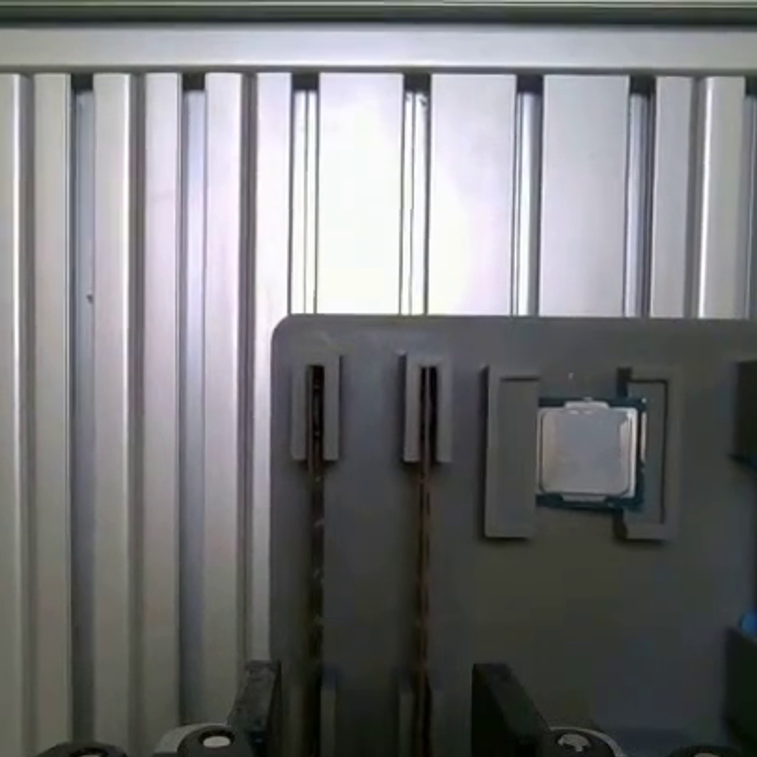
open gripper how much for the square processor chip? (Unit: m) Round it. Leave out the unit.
0.03
